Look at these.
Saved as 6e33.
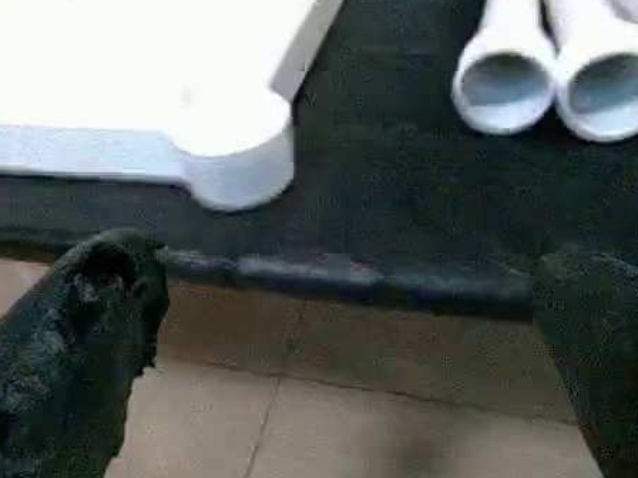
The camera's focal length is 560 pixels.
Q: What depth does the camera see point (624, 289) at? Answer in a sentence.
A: Along the camera's viewing axis, point (624, 289) is 7.9 centimetres out.
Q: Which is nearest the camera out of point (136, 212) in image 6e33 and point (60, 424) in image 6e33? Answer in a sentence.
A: Looking at point (136, 212) in image 6e33 and point (60, 424) in image 6e33, the camera sits closer to point (60, 424) in image 6e33.
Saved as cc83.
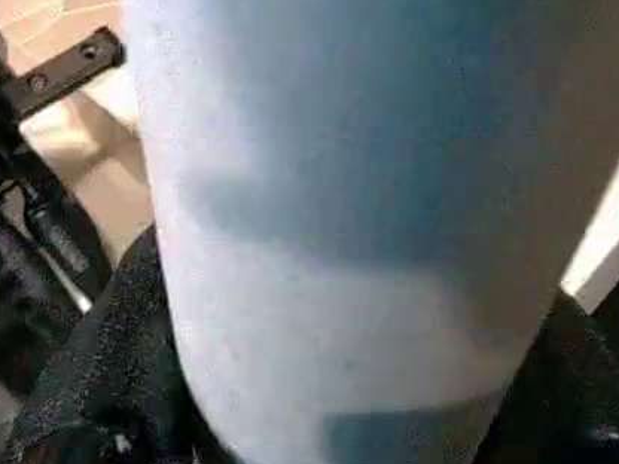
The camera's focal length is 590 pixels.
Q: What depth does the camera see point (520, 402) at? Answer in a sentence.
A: Point (520, 402) has a depth from the camera of 7.9 centimetres.
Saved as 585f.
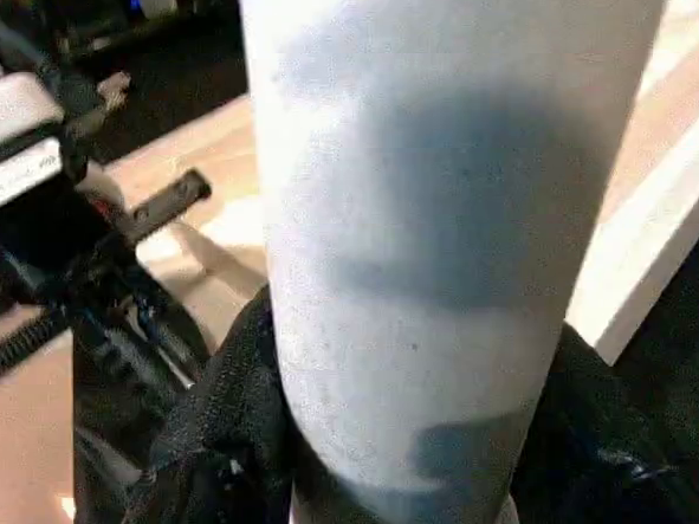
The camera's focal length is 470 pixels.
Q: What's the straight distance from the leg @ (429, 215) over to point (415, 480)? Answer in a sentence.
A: The 3D distance between the leg @ (429, 215) and point (415, 480) comes to 4.2 centimetres.
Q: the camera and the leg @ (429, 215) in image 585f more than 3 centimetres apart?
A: Yes
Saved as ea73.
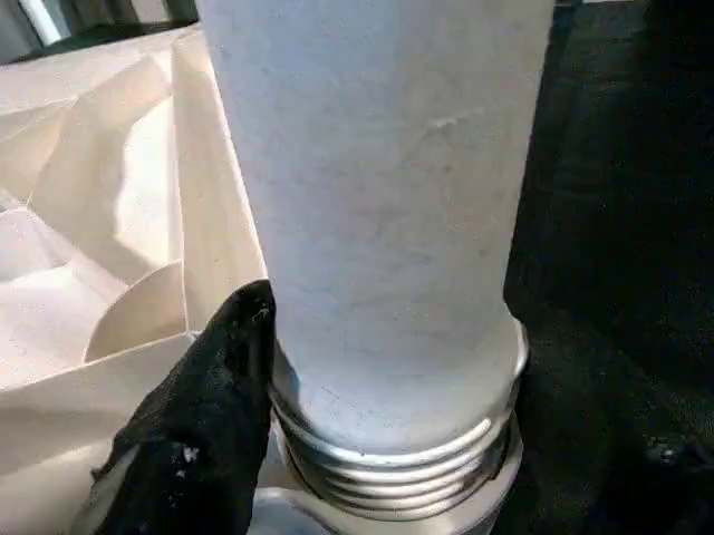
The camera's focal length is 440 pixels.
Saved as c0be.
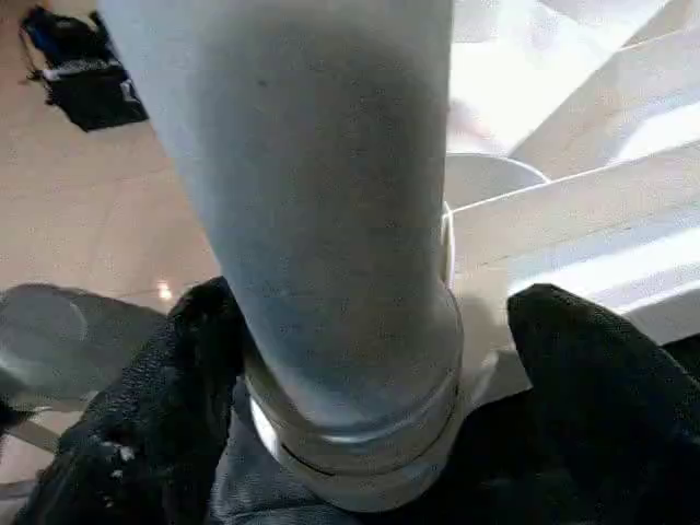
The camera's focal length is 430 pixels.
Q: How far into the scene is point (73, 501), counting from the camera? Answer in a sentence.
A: From where the picture was taken, point (73, 501) is about 5.5 centimetres away.
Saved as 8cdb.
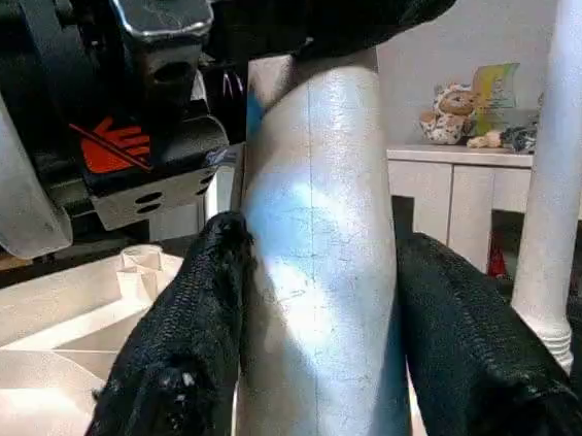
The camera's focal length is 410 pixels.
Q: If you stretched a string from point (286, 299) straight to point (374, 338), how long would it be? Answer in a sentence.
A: The vector from point (286, 299) to point (374, 338) has a length of 2.3 centimetres.
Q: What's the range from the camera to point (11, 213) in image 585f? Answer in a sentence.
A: Relative to the camera, point (11, 213) in image 585f sits at a depth of 16.4 centimetres.
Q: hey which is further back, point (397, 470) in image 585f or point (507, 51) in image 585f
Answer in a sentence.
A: Of the two, point (397, 470) in image 585f and point (507, 51) in image 585f, the farther is point (397, 470) in image 585f.
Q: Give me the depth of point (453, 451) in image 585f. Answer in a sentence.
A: Looking through the camera, point (453, 451) in image 585f is about 6.4 centimetres away.
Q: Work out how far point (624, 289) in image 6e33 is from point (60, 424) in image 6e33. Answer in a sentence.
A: Point (60, 424) in image 6e33 lies at a distance from point (624, 289) in image 6e33 of about 7.6 centimetres.
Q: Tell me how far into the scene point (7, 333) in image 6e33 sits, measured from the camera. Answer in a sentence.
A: The distance from the camera to point (7, 333) in image 6e33 is 7.1 centimetres.
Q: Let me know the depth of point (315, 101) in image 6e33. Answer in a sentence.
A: From the lens, point (315, 101) in image 6e33 is about 39.4 centimetres away.
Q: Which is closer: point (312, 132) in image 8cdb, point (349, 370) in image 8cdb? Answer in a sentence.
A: Between point (312, 132) in image 8cdb and point (349, 370) in image 8cdb, the one closer to the camera is point (349, 370) in image 8cdb.
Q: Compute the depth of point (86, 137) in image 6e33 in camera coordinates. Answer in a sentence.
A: Looking through the camera, point (86, 137) in image 6e33 is about 32.3 centimetres away.
